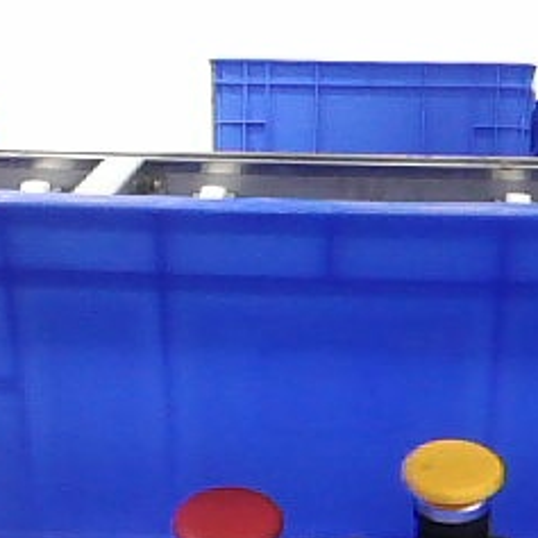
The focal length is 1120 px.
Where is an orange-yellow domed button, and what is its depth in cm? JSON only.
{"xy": [452, 475], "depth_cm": 41.6}
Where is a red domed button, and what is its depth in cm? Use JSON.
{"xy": [225, 523], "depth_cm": 39.4}
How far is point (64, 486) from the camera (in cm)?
50.3
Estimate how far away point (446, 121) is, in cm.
151.3
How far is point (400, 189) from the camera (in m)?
1.140
